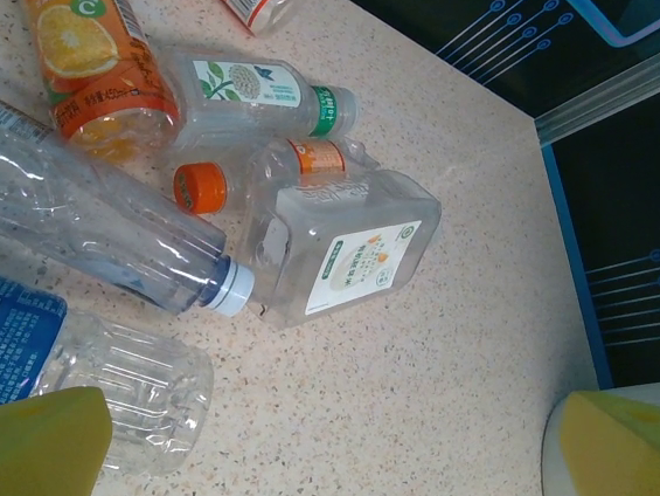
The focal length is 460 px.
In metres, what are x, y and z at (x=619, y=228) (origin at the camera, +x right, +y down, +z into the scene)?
(0.431, -0.029, 0.674)

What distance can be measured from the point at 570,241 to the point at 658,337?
17.2cm

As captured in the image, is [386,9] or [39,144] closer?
[39,144]

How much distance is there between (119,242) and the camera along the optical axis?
223 millimetres

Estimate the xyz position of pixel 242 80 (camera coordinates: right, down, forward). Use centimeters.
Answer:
(-5.5, -10.5, 28.4)

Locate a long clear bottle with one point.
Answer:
[83, 225]

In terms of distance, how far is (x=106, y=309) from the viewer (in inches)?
9.85

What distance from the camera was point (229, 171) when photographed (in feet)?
0.903

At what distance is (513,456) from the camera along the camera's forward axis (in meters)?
0.437

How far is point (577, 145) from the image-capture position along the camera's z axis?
74.4cm

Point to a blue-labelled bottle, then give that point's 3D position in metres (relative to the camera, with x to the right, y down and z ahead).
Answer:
(23, 353), at (-0.114, 0.040, 0.168)

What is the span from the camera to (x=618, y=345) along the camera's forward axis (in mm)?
650

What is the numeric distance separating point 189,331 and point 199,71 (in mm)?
155

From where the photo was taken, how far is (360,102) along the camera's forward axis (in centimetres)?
45.5

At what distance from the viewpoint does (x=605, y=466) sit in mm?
78

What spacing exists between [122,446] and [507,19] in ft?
2.005

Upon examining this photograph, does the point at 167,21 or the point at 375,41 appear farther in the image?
the point at 375,41

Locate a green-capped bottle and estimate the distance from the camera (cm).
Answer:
(251,89), 28.7 cm

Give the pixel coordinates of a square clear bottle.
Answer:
[345,248]

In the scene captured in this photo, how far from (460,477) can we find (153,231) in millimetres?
325

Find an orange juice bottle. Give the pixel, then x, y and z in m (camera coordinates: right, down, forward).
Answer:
[88, 54], at (-0.122, -0.098, 0.226)

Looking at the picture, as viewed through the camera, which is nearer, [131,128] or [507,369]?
[131,128]
